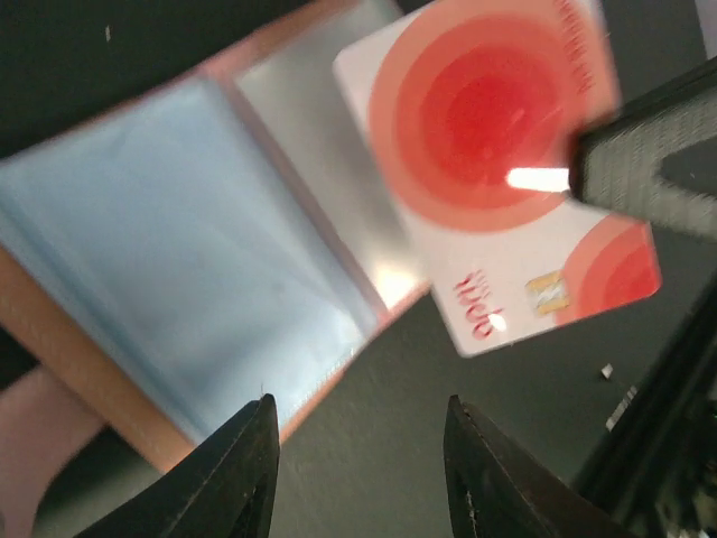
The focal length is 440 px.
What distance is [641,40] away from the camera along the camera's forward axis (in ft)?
1.095

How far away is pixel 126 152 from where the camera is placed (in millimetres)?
111

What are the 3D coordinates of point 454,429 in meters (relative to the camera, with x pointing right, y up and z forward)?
(0.019, -0.031, 0.087)

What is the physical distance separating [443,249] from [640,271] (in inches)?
1.96

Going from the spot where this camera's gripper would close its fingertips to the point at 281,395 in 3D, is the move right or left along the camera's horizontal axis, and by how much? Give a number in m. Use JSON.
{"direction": "left", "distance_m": 0.024}

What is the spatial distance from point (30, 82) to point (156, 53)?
0.110 feet

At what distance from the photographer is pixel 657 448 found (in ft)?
0.951

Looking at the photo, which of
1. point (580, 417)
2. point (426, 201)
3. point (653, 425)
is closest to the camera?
point (426, 201)

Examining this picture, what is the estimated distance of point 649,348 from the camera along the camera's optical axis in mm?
304

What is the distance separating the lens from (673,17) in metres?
0.378

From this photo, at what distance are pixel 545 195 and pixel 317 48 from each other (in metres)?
0.089

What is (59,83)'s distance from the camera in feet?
0.369

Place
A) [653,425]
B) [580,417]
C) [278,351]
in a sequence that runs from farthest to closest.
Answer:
[653,425], [580,417], [278,351]

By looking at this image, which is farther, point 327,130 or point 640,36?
point 640,36

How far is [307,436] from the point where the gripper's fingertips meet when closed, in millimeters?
58

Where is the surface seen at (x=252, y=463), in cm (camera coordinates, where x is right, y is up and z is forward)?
(-1.8, -3.3, 7.5)

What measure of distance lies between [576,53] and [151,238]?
0.109 metres

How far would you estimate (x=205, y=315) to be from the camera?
122 millimetres

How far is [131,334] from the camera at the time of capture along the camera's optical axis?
111mm

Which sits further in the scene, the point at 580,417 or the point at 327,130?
the point at 580,417

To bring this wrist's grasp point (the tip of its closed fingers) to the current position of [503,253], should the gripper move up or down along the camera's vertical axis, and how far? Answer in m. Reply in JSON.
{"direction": "up", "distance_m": 0.038}

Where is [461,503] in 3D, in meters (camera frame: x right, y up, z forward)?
(0.019, -0.044, 0.083)

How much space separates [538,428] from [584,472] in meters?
0.054

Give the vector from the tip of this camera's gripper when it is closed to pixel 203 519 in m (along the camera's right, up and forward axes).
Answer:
(-0.020, 0.002, -0.041)

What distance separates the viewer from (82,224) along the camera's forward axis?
0.105 m

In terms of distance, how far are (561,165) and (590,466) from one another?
0.716 feet

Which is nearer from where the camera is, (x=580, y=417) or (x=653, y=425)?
(x=580, y=417)
